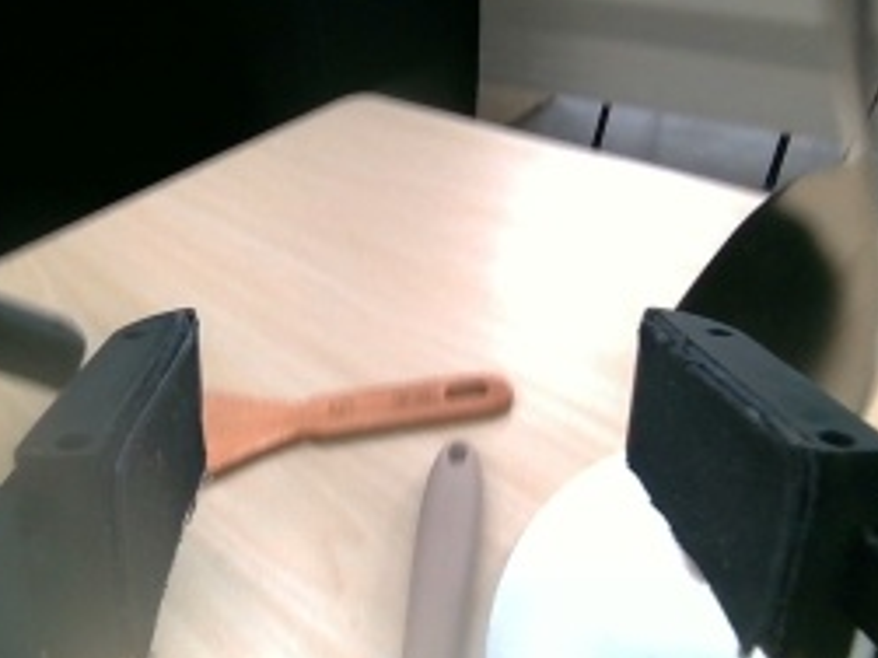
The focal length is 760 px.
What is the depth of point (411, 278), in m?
0.440
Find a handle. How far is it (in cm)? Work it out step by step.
Location: (449, 397)
Edges: (303, 418), (511, 389)
Apparent size = √((511 − 303)² + (418 − 389)²) = 210 px
Real size ≈ 9.4 cm
Distance from the camera = focal length × real size ÷ apparent size = 760 × 9.4 ÷ 210 = 34.0 cm
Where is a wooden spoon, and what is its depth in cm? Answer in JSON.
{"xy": [253, 425], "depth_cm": 34.8}
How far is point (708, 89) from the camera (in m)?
1.435
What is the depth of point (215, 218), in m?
0.538
